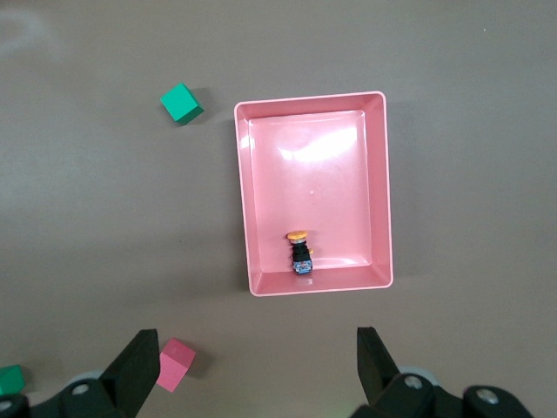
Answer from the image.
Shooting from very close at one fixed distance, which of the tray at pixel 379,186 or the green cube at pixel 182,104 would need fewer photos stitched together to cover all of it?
The green cube.
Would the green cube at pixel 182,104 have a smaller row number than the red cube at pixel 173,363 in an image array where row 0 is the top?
Yes.
